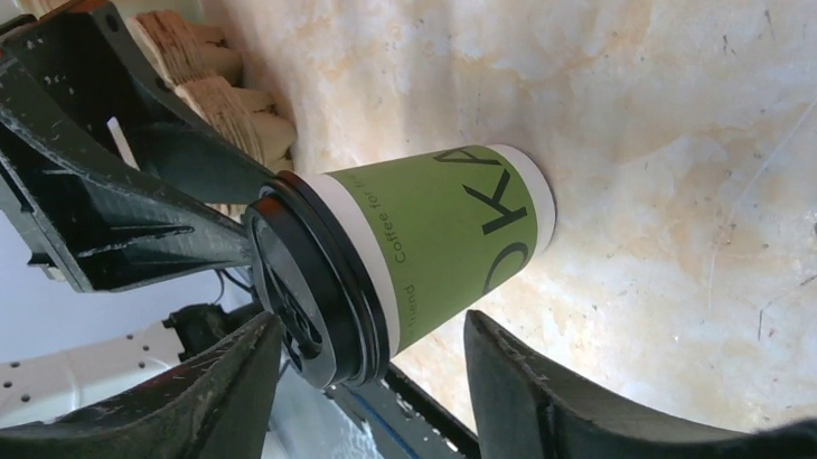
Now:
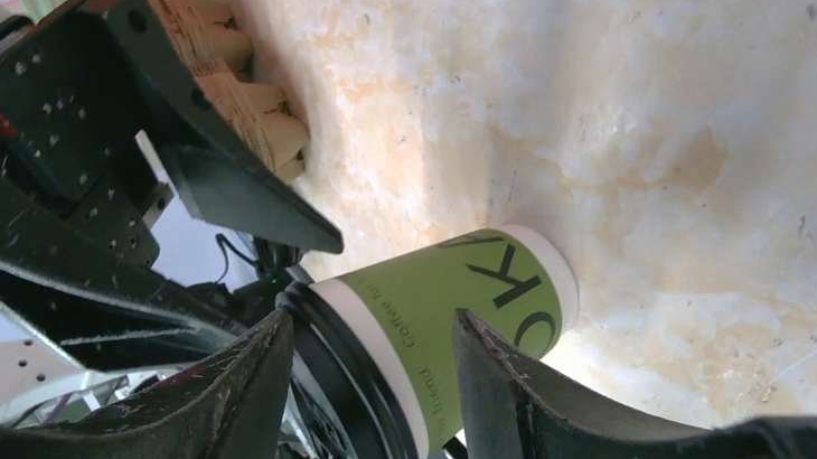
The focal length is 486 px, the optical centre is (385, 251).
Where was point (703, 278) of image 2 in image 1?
[653, 133]
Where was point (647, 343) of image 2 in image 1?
[616, 225]
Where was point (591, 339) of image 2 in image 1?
[567, 243]
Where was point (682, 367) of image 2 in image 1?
[651, 239]
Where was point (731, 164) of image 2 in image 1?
[657, 9]
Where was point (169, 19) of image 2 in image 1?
[165, 34]
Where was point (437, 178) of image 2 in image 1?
[412, 129]
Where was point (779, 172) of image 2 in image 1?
[697, 1]
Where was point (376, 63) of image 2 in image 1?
[351, 34]
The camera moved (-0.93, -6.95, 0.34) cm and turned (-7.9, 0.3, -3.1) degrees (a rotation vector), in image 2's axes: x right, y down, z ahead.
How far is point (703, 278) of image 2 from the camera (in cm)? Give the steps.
Match in image 1: (653, 133)
Lens distortion: small
With the camera's turn undone = (653, 133) rotated by (7.9, -0.3, 3.1) degrees = (669, 75)
Parallax in y = 75 - 278 = -203 px
Pixels from centre = 75 - 251 = -176 px
Depth = (focal length * move down - pixels from centre * move ahead) / parallax = (486 * (-6.95) - (-176) * 0.34) / (-203) = (-3377.7 - (-59.84)) / (-203) = -3317.86 / (-203) = 16.3 cm
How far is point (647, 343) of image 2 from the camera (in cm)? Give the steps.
Match in image 1: (616, 225)
Lens distortion: small
With the camera's turn undone = (616, 225) rotated by (7.9, -0.3, 3.1) degrees = (619, 170)
Parallax in y = 170 - 343 = -173 px
Pixels from centre = 170 - 251 = -81 px
Depth = (focal length * move down - pixels from centre * move ahead) / parallax = (486 * (-6.95) - (-81) * 0.34) / (-173) = (-3377.7 - (-27.54)) / (-173) = -3350.16 / (-173) = 19.4 cm
